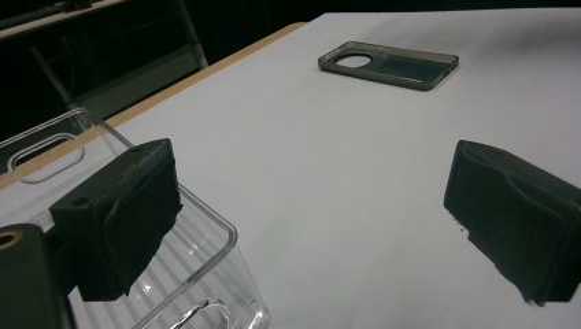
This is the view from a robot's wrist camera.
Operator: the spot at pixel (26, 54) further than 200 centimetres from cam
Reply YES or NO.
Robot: NO
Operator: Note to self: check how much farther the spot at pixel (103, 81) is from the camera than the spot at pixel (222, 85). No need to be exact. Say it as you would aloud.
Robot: one hundred twenty-six centimetres
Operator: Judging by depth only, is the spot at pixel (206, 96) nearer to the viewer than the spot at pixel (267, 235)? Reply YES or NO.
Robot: NO
